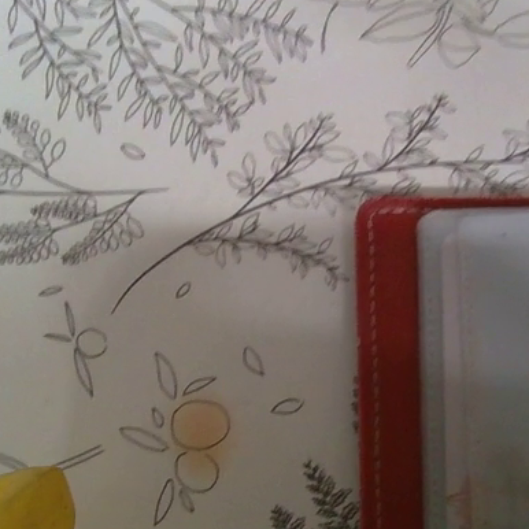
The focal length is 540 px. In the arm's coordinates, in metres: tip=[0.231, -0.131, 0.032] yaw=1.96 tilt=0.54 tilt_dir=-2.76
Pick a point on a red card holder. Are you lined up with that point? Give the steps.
Red card holder: pixel (389, 361)
Where the gripper would land: (334, 460)
Offset right in the picture: about 0.012 m
Offset up in the picture: about 0.021 m
Picture right, in the arm's axes = (cos(yaw), sin(yaw)) = (cos(1.96), sin(1.96)) = (-0.379, 0.925)
Picture up, in the arm's axes = (-sin(yaw), cos(yaw)) = (-0.925, -0.379)
Move = offset right * picture right + offset up * picture up = 0.012 * (-0.379, 0.925) + 0.021 * (-0.925, -0.379) = (-0.024, 0.003) m
New position = tip + move = (0.231, -0.131) + (-0.024, 0.003) = (0.207, -0.128) m
Distance to move = sqrt((-0.024)^2 + 0.003^2) = 0.024 m
Lined up (within 0.02 m)? 0.024 >= 0.02, so no
